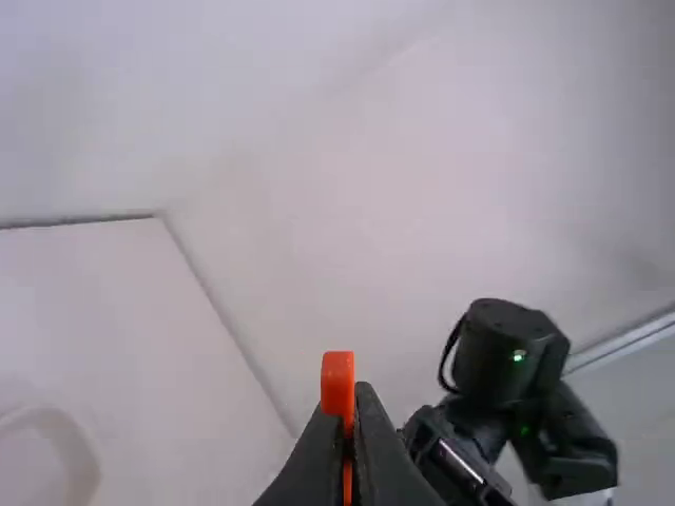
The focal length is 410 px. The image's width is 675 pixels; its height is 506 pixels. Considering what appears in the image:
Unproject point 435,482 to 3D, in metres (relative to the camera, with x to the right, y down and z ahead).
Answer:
(0.045, 0.115, 0.208)

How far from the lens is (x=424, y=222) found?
94.7cm

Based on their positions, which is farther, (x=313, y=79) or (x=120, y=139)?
(x=313, y=79)

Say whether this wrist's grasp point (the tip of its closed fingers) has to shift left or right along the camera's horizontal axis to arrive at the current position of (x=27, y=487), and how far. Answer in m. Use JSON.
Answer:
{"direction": "left", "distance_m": 0.365}

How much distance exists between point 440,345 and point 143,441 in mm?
645

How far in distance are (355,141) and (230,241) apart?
39.0 cm

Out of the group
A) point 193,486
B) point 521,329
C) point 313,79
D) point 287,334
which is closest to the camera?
point 521,329

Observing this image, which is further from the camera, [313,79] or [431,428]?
[313,79]

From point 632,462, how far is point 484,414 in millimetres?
927

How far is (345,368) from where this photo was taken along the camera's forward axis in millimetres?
69

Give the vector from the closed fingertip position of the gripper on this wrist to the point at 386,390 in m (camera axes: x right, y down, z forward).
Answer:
(0.098, 0.296, 0.924)

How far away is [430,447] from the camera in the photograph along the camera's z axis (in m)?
0.211

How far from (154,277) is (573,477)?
83.1 cm

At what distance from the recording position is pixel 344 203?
966 mm

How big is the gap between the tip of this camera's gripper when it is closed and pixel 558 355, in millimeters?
250

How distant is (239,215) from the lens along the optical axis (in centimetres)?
100.4

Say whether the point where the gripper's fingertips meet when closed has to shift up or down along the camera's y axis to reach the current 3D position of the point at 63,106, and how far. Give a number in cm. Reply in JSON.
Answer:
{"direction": "up", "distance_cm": 20.6}

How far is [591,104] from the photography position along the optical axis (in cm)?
86.3

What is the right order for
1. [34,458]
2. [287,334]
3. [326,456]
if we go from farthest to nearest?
[287,334] > [34,458] > [326,456]

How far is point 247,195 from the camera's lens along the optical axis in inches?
39.11

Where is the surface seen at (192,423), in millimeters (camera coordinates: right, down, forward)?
(-285, 308, 756)

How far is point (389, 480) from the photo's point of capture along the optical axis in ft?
0.184

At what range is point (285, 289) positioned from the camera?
1.018 metres

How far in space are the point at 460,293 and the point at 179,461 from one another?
2.170ft

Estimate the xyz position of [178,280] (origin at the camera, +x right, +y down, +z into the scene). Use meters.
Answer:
(-0.391, 0.056, 0.957)

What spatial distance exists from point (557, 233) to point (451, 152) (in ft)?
0.971

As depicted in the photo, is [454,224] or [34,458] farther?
[454,224]
